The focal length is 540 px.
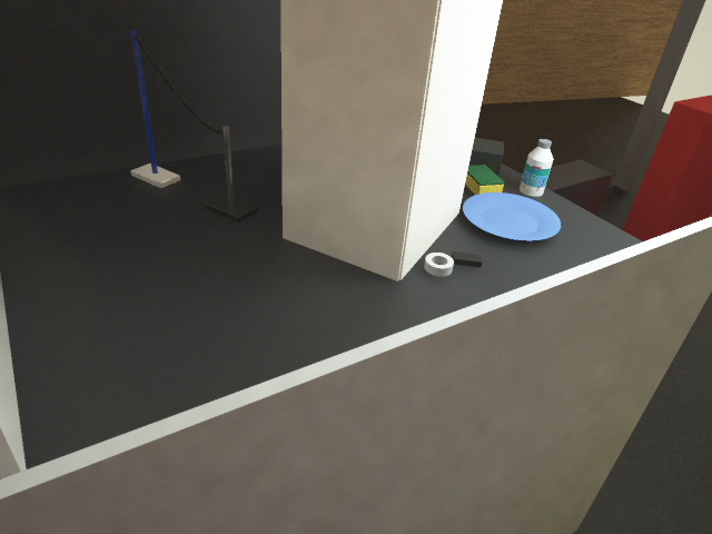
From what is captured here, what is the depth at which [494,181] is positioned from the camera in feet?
4.33

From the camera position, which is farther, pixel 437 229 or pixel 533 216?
pixel 533 216

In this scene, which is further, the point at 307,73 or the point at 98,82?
the point at 98,82

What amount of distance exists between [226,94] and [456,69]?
75.4 cm

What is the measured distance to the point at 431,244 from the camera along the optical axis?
112.5 cm

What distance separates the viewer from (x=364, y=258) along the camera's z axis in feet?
3.38

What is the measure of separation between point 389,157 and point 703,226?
55.3 cm

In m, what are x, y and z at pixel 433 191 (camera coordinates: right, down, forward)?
(0.145, -0.141, 1.014)

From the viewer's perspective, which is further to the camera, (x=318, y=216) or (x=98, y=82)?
(x=98, y=82)

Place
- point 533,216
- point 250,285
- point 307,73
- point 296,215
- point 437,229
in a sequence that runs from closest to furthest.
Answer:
point 307,73 → point 250,285 → point 296,215 → point 437,229 → point 533,216

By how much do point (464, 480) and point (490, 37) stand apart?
0.81 metres

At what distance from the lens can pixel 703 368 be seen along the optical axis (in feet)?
7.44

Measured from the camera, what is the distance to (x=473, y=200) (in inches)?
50.21

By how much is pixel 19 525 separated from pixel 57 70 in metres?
1.06

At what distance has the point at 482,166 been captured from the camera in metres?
1.39

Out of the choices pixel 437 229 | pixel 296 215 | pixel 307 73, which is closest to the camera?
pixel 307 73

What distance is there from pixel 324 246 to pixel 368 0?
45.2cm

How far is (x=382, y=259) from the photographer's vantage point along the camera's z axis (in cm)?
100.9

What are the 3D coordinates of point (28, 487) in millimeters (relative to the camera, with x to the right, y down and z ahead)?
(-275, 185, 454)

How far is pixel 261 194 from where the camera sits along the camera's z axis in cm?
126.1

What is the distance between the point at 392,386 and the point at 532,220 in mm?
723

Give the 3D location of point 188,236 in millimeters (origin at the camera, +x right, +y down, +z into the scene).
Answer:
(-338, -62, 1091)

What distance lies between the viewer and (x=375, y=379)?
0.64 metres
